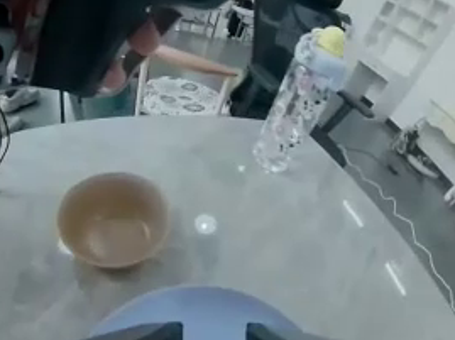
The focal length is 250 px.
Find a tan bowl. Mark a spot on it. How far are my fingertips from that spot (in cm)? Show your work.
Where the fingertips would meet: pixel (203, 318), depth: about 10.7 cm
Tan bowl: pixel (115, 219), depth: about 28.6 cm
Forward = object depth - fingertip depth = 28.6 - 10.7 = 17.9 cm
Right of the fingertips: about -11.4 cm
Down from the fingertips: about -2.9 cm
Distance = sqrt(forward^2 + right^2 + down^2) = sqrt(17.9^2 + (-11.4)^2 + (-2.9)^2) = 21.4 cm
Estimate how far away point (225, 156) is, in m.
0.437
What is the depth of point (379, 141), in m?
2.793
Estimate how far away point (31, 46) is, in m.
0.103
